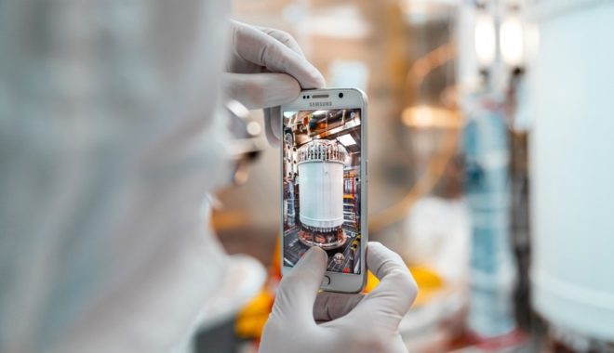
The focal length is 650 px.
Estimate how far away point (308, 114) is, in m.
0.46
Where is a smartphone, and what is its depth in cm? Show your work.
Pixel: (327, 183)
Edges: (323, 90), (330, 291)
Apparent size = sqrt((330 - 323)^2 + (291 - 90)^2) = 201 px
True size ≈ 13.9 cm
Distance = focal length * true size / apparent size = 650 * 13.9 / 201 = 45.0 cm
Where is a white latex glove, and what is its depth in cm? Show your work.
Pixel: (267, 72)
Edges: (246, 24), (278, 144)
Apparent size = sqrt((278 - 246)^2 + (144 - 24)^2) = 124 px
True size ≈ 8.8 cm
Distance = focal length * true size / apparent size = 650 * 8.8 / 124 = 46.1 cm
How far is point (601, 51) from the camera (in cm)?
60.1
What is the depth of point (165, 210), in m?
0.31
